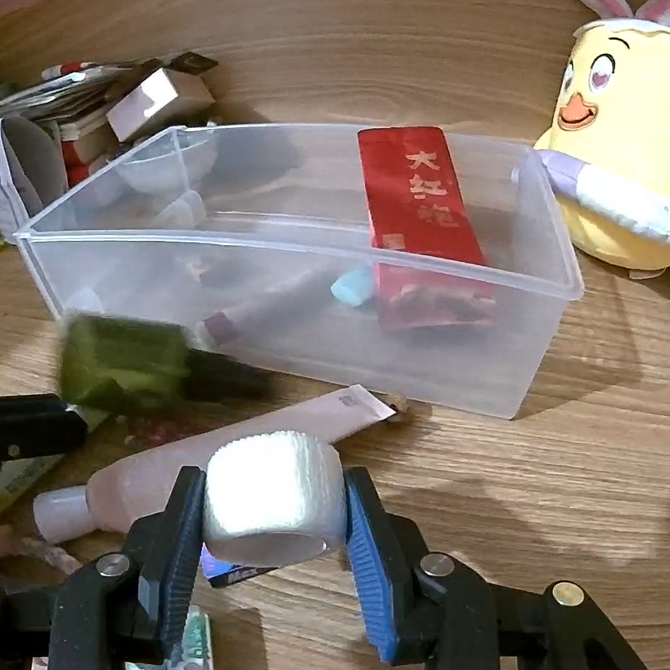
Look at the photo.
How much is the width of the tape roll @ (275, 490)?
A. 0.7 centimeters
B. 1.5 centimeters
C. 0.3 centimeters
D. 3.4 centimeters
D
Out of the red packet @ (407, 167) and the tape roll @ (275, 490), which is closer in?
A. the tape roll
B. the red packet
A
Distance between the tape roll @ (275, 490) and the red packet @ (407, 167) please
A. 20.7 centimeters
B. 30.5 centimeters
A
